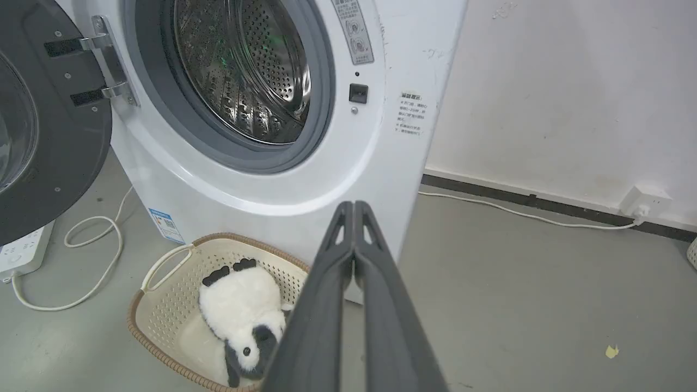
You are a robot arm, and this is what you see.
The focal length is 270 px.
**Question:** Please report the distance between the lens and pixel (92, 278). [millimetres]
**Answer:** 645 mm or so.

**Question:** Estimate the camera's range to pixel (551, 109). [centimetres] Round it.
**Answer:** About 71 cm from the camera.

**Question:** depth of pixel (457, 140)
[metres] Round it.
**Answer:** Maybe 0.85 m.

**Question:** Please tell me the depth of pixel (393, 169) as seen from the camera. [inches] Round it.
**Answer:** I'd say 14 in.

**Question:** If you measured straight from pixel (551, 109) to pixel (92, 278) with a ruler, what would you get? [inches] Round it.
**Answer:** 50 in or so.

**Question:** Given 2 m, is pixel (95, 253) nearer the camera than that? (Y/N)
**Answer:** Y

